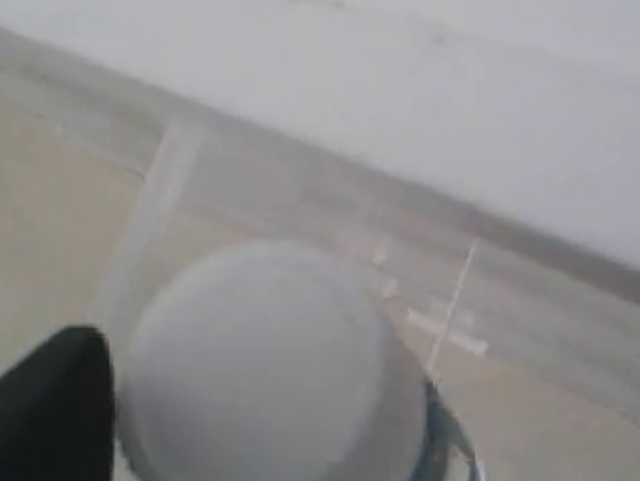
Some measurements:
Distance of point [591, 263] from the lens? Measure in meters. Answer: Roughly 0.104 meters.
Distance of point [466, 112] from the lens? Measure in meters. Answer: Roughly 0.113 meters.
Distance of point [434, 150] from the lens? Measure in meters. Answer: Roughly 0.113 meters.
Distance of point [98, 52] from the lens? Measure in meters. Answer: Roughly 0.147 meters.
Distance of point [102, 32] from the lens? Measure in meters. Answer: Roughly 0.148 meters.
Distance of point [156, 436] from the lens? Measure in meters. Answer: Roughly 0.119 meters.
